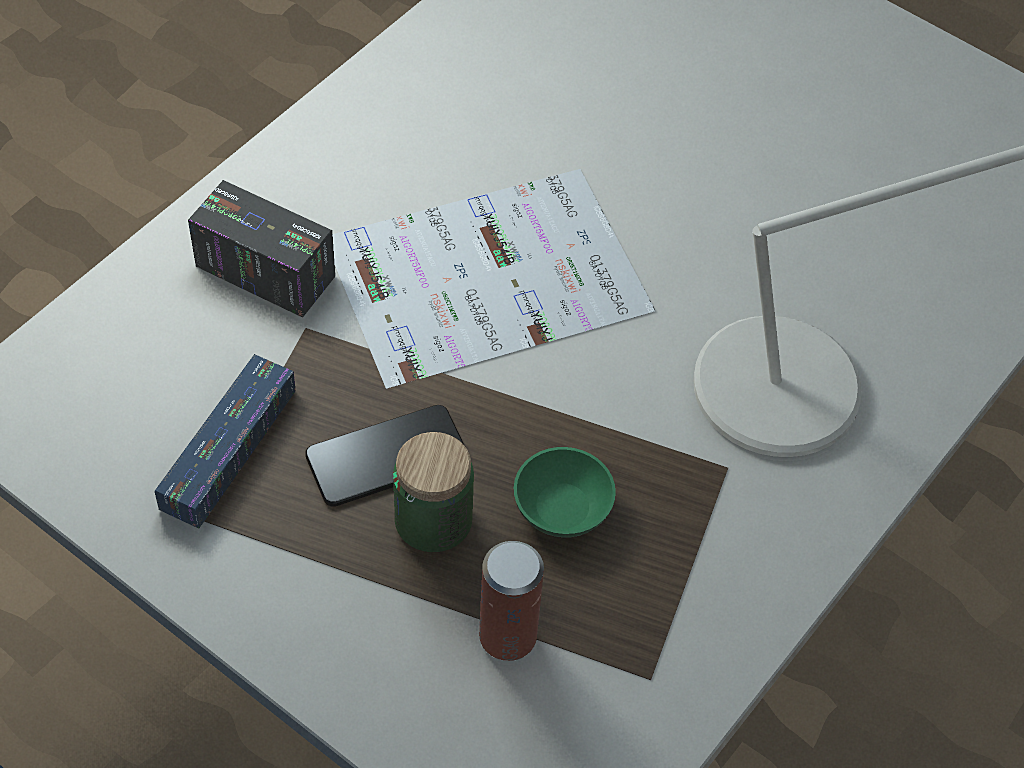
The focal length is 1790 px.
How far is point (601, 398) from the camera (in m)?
1.806
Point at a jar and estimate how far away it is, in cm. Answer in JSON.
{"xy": [433, 492], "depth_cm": 160.9}
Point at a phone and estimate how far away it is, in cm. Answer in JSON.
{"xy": [370, 454], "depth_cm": 174.5}
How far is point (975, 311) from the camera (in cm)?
188.8
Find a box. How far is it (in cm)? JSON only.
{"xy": [262, 248], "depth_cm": 180.2}
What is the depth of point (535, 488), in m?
1.730
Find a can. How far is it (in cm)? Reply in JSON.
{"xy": [510, 600], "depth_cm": 153.3}
